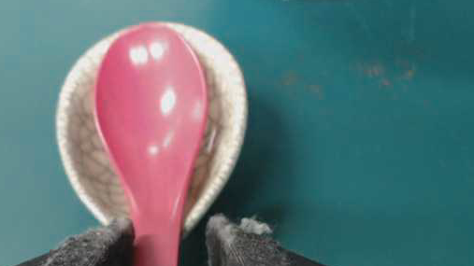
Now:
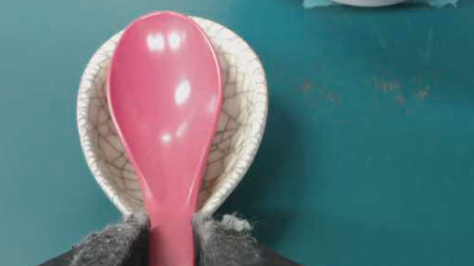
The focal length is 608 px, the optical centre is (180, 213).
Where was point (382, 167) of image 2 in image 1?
[372, 155]
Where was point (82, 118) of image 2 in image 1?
[63, 137]
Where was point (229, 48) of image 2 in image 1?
[206, 52]
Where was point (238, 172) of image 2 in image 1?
[221, 176]
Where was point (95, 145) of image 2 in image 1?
[78, 163]
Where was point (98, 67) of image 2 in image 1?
[75, 85]
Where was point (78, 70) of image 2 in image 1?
[56, 88]
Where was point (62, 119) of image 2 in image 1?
[47, 138]
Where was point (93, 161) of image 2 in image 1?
[75, 179]
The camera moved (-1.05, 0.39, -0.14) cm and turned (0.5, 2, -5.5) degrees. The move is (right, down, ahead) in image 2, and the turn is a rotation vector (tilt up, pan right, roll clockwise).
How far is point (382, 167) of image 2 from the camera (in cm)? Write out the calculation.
Same point in image 1: (372, 155)
Lens distortion: small
Without the rotation = (372, 155) rotated by (-0.5, -2, 5.5) degrees = (353, 178)
Disparity in x = 353 − 382 = -29 px
Pixels from centre = 353 − 180 = 173 px
Depth = (focal length × move right − pixels from centre × move ahead) ÷ disparity = (608 × (-1.05) − 173 × (-0.14)) ÷ (-29) = (-638.4 − (-24.22)) ÷ (-29) = -614.18 ÷ (-29) = 21.2 cm
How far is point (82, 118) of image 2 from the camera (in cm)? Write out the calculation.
Same point in image 1: (63, 137)
Lens distortion: small
Without the rotation = (63, 137) rotated by (-0.5, -2, 5.5) degrees = (49, 130)
Disparity in x = 49 − 82 = -33 px
Pixels from centre = 49 − 180 = -131 px
Depth = (focal length × move right − pixels from centre × move ahead) ÷ disparity = (608 × (-1.05) − (-131) × (-0.14)) ÷ (-33) = (-638.4 − 18.34) ÷ (-33) = -656.74 ÷ (-33) = 19.9 cm
